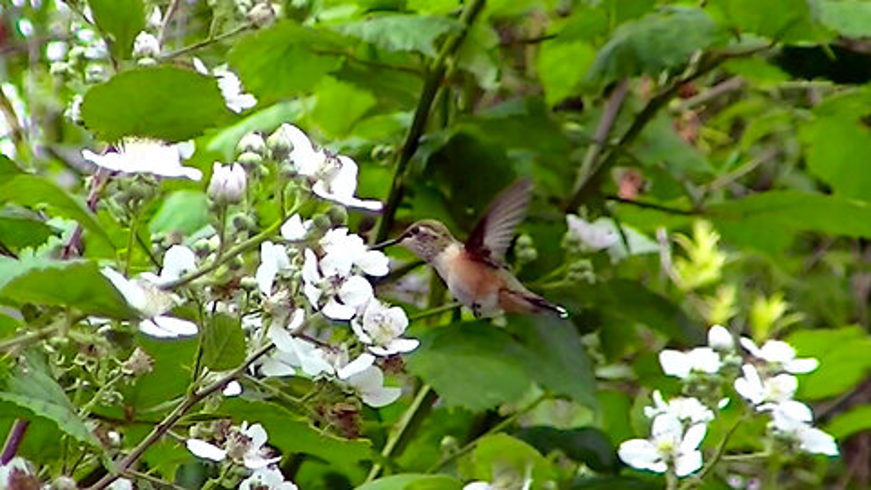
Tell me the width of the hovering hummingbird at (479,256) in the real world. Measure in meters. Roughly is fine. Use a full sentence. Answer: In reality, the hovering hummingbird at (479,256) is 0.05 meters wide.
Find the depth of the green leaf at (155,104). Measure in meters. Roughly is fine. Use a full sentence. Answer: Along the camera's viewing axis, the green leaf at (155,104) is 0.64 meters out.
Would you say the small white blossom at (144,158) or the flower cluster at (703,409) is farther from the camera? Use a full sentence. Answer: Between the flower cluster at (703,409) and the small white blossom at (144,158), the one that lies farther from the camera is the flower cluster.
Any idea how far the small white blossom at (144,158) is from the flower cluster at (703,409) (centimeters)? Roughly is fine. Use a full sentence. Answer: The 3D distance between the small white blossom at (144,158) and the flower cluster at (703,409) comes to 23 centimeters.
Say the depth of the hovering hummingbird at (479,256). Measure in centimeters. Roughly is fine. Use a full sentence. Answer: Relative to the camera, the hovering hummingbird at (479,256) sits at a depth of 79 centimeters.
